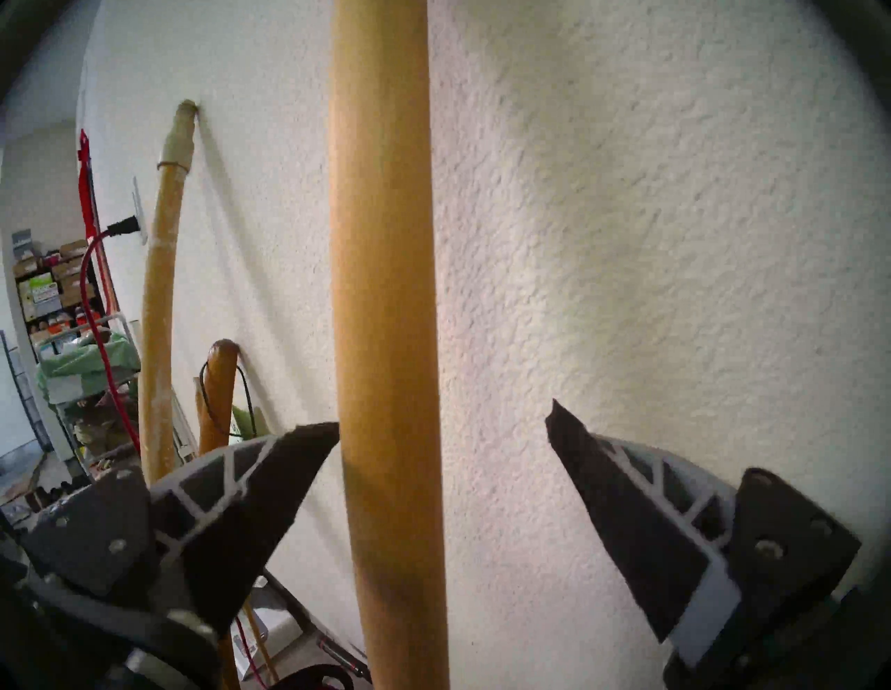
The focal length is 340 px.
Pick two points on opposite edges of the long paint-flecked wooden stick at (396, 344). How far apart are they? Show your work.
Actual span ≈ 2.7 cm
Edge pixels: (335, 346), (436, 343)
Span in pixels = √((436 − 335)² + (346 − 343)²) = 101 px
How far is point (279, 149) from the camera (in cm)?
20.6
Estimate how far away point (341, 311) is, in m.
0.086
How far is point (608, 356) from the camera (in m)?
0.125
